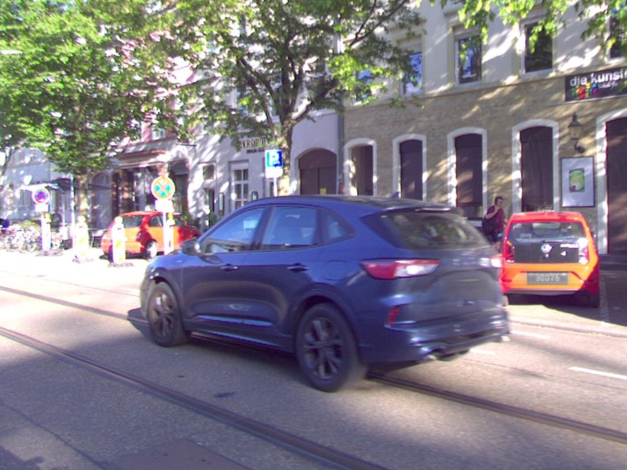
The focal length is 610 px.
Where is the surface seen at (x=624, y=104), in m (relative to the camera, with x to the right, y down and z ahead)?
(7.38, -2.99, 13.57)

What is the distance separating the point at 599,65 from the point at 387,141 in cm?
720

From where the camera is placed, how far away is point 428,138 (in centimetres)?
1810

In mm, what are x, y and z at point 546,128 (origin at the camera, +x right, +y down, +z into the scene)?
(6039, -2660, 15105)

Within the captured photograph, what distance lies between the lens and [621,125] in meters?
13.7

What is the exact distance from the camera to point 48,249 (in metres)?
24.5

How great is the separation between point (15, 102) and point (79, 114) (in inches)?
150

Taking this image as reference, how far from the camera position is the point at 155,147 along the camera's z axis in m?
31.1

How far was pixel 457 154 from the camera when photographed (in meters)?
17.6

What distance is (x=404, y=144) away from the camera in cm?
1892

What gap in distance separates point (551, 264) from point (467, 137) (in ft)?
42.6

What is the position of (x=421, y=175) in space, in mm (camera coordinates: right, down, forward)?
(3286, -1743, 18253)

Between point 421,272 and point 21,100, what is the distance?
81.9 feet

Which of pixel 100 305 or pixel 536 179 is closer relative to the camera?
pixel 100 305

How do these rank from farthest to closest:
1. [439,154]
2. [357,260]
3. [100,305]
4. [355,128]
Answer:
[355,128] → [439,154] → [100,305] → [357,260]

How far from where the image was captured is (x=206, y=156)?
27618mm

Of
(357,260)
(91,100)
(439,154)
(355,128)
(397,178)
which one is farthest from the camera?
(91,100)

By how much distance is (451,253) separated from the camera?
14.1 ft

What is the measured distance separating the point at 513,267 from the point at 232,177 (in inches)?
896

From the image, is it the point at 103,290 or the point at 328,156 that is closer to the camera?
the point at 103,290

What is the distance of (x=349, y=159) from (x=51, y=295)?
419 inches

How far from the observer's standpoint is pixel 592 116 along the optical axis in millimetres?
14161

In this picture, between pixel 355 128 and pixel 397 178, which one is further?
pixel 355 128
